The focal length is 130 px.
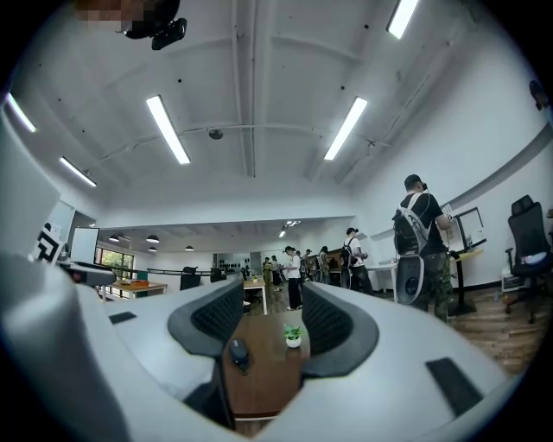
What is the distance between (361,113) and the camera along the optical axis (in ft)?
4.280

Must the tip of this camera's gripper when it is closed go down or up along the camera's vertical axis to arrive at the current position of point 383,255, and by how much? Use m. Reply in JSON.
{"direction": "down", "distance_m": 0.876}

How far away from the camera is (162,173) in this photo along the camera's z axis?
9.667 feet

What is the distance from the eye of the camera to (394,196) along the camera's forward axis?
2.163 meters

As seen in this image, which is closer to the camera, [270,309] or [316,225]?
[270,309]

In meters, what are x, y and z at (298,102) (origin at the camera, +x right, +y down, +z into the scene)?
(0.406, -1.921, 1.736)

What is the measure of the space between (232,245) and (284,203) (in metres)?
3.682

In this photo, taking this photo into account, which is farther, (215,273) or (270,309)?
(270,309)

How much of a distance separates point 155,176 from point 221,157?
228.2 centimetres

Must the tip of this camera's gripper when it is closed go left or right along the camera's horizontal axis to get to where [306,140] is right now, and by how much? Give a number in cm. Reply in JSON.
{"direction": "right", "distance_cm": 68.7}

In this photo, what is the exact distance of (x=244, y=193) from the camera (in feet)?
10.307

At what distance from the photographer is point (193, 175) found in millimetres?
3173

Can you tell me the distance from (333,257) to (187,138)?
583.7cm

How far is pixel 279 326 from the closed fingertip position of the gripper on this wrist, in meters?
0.799

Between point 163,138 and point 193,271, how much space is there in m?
2.907

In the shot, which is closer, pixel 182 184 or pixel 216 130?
pixel 216 130

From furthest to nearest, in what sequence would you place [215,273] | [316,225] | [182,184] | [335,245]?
1. [316,225]
2. [335,245]
3. [182,184]
4. [215,273]

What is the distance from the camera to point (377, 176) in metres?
2.542

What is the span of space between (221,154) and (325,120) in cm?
235.4

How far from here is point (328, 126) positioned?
6.992ft

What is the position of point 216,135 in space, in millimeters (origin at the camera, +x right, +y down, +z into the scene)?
(-804, -1144, 1550)

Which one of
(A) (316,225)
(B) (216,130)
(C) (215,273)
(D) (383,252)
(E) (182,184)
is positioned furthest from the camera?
(A) (316,225)

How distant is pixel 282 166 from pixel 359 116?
212.5 cm

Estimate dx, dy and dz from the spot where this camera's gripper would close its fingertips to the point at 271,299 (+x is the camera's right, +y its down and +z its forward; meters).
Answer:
(-0.076, 2.664, 3.784)

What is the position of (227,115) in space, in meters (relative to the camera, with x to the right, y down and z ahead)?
(-0.836, -1.836, 1.915)

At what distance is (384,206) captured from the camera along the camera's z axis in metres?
2.453

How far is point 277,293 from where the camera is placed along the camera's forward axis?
477.0 centimetres
